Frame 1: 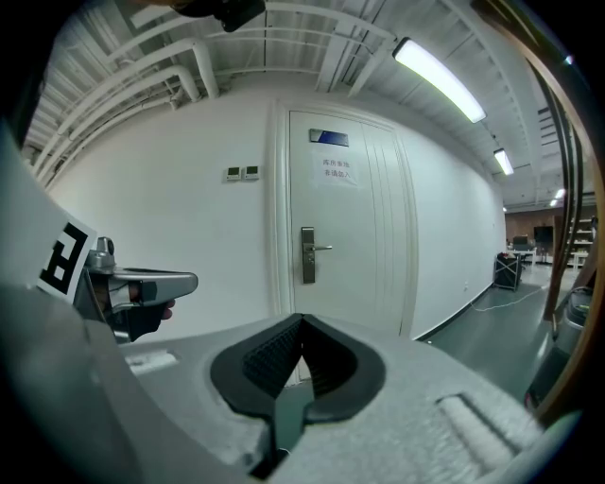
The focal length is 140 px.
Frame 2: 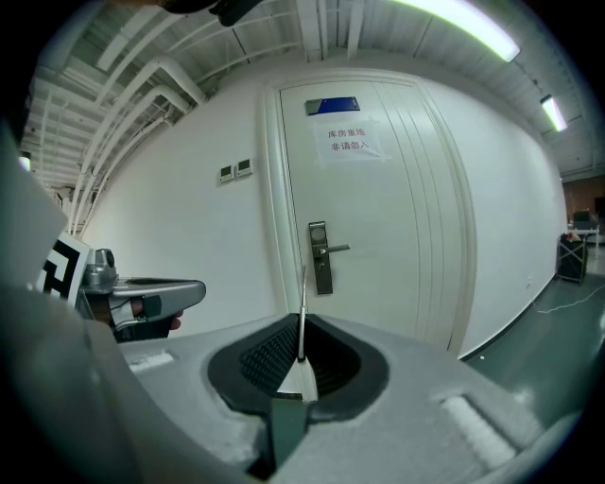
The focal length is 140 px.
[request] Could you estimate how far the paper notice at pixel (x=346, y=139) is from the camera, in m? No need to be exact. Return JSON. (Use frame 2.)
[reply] {"estimate_m": 0.59}
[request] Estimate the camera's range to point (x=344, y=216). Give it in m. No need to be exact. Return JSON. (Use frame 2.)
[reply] {"estimate_m": 0.61}
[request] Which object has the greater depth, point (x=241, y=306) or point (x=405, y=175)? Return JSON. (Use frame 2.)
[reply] {"estimate": "point (x=241, y=306)"}
